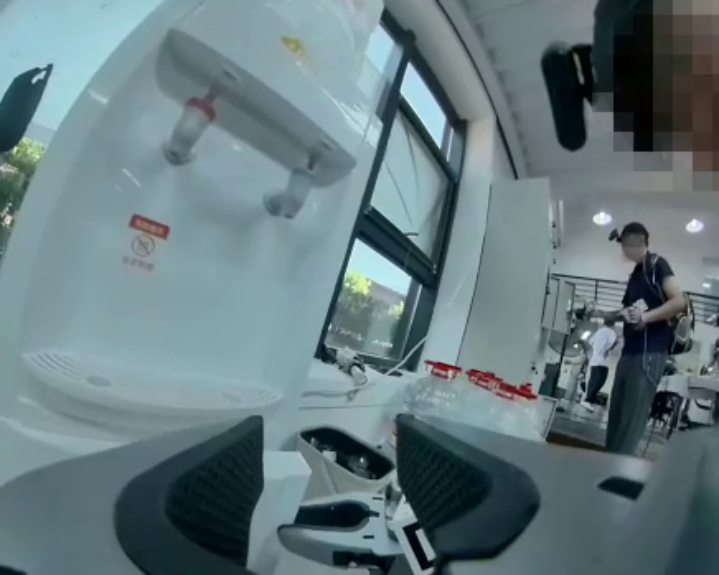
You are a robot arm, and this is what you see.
far object the point at column 457, row 340 vs the point at column 236, row 414 = point at column 457, row 340
the point at column 515, row 416 depth from viewpoint (centimetres) = 73.2
additional distance the point at column 353, row 328 beyond the point at column 342, row 200 (centimetres) = 102.6
line length the point at column 155, row 414 to the point at column 457, row 340 (centimetres) = 160.7
closest between the point at column 155, row 414 and the point at column 373, row 435 = point at column 155, row 414
the point at column 353, row 328 to the point at column 342, row 200 straight line (centimetres) = 107.6
